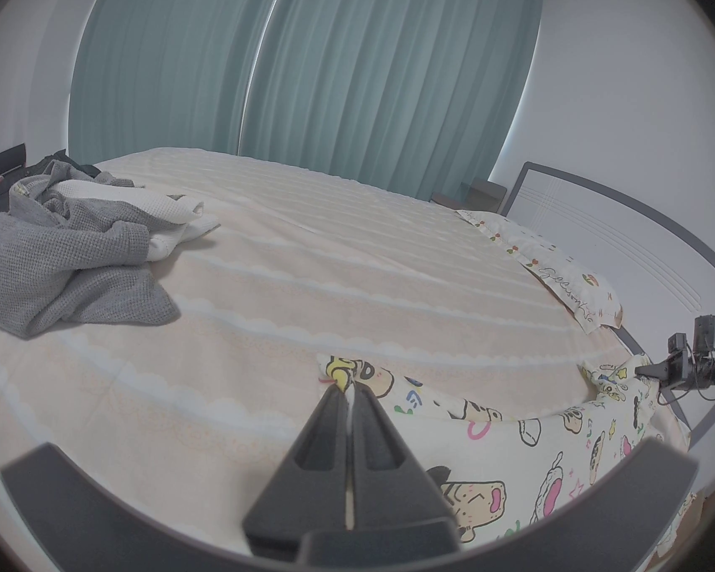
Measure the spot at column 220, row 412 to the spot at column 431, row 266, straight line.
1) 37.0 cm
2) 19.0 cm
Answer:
1
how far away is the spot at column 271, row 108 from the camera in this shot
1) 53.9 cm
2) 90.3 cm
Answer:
2
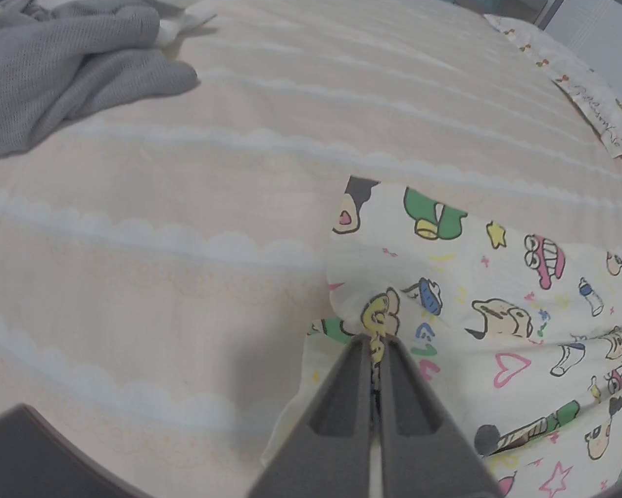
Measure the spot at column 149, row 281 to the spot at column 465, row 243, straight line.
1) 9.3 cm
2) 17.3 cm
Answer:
2
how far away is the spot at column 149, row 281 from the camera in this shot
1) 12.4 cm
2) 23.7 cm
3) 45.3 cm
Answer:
1
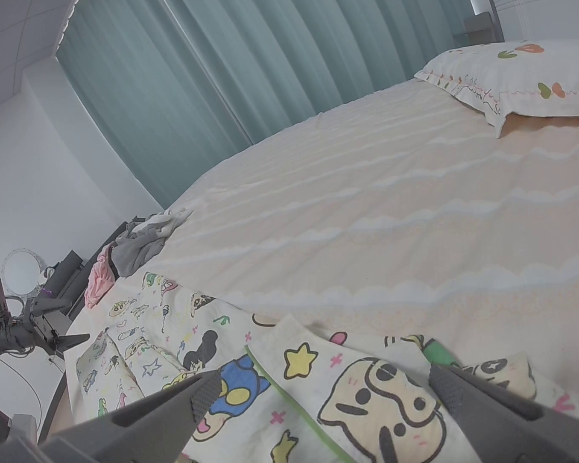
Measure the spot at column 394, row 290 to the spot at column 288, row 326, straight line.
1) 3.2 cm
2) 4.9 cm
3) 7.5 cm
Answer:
3
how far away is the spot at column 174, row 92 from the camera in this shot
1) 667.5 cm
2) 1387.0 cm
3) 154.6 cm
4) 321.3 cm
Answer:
3
